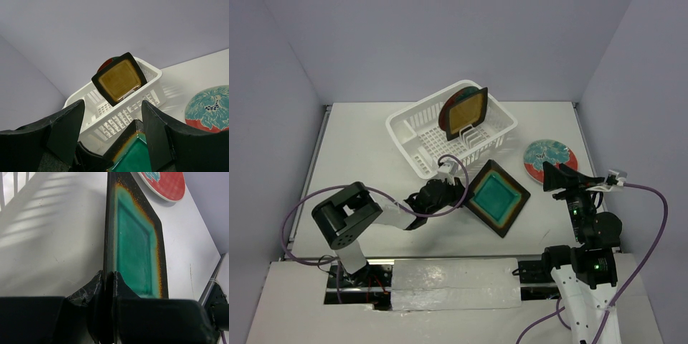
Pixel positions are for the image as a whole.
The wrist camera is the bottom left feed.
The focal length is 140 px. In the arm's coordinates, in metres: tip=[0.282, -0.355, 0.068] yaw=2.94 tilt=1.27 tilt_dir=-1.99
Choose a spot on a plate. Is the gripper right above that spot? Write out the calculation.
Plate: pixel (137, 240)
Going straight down, the gripper lands at: (86, 282)
Gap right in the picture ≈ 0.069 m
Gap up in the picture ≈ 0.070 m
Picture right, in the arm's axes = (cos(yaw), sin(yaw)) = (cos(2.94), sin(2.94)) = (-0.980, 0.200)
Picture up, in the arm's axes = (-sin(yaw), cos(yaw)) = (-0.200, -0.980)
Move = gap right × picture right + gap up × picture up = 0.069 × (-0.980, 0.200) + 0.070 × (-0.200, -0.980) = (-0.082, -0.055) m
New position = tip + move = (0.282, -0.355) + (-0.082, -0.055) = (0.200, -0.410) m
Length of the move = √((-0.082)² + (-0.055)²) = 0.099 m
Lined up (within 0.02 m)? 0.099 ≥ 0.02, so no
